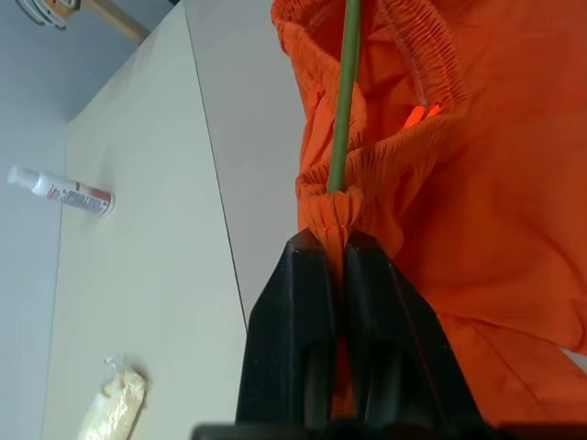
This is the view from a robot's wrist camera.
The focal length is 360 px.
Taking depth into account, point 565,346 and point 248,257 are 256 millimeters apart.
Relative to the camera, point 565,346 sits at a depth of 186 millimeters.
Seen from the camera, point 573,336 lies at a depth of 184 millimeters.
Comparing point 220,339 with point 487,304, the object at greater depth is point 220,339.
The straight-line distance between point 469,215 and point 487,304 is 55 millimeters.
